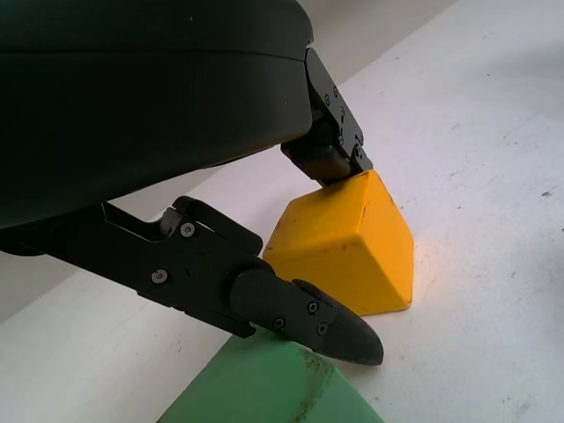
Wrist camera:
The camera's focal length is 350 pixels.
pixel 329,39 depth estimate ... 18.8 in
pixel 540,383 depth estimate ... 3.7 in
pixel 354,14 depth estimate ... 18.7 in
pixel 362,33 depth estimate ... 18.8 in
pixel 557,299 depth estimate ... 4.2 in
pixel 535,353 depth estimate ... 3.9 in
